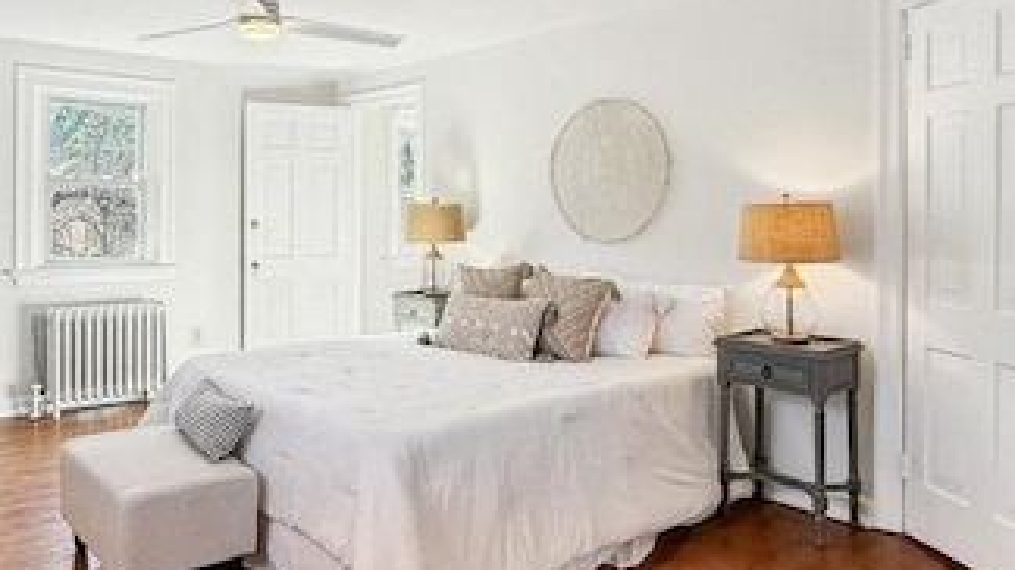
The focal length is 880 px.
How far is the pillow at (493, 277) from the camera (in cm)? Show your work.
Edges: (455, 274), (529, 274)
Actual size ≈ 36.8 cm
Apparent size = 529 − 455 = 74 px
Distance from the camera = focal length × actual size / apparent size = 880 × 36.8 / 74 = 437.6 cm
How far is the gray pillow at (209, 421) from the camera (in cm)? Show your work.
Edges: (176, 404), (247, 442)
Actual size ≈ 28.1 cm
Apparent size = √((247 − 176)² + (442 − 404)²) = 81 px
Distance from the camera = focal length × actual size / apparent size = 880 × 28.1 / 81 = 305.3 cm
